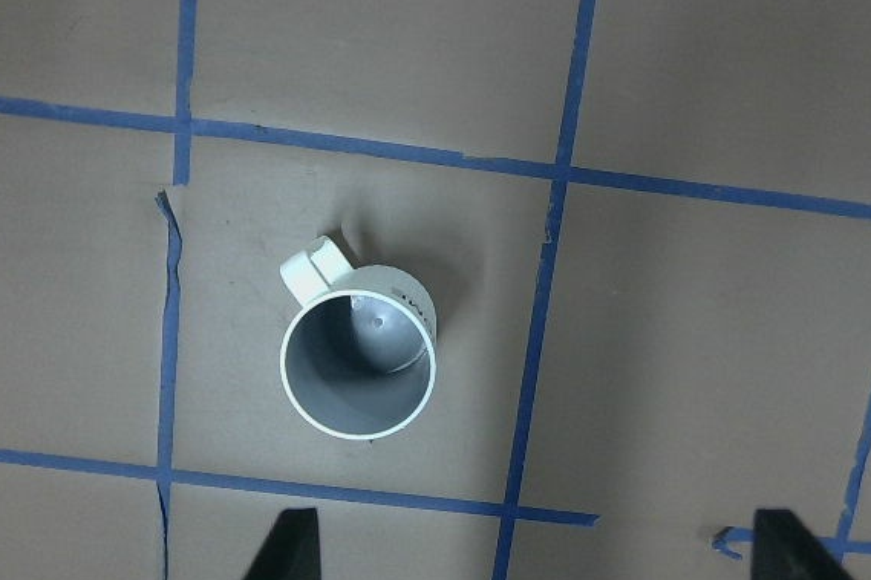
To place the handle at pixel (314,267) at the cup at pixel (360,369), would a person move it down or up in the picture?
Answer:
down
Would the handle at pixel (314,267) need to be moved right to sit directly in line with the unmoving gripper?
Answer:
Yes.
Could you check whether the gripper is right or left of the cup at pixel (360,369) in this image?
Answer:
right
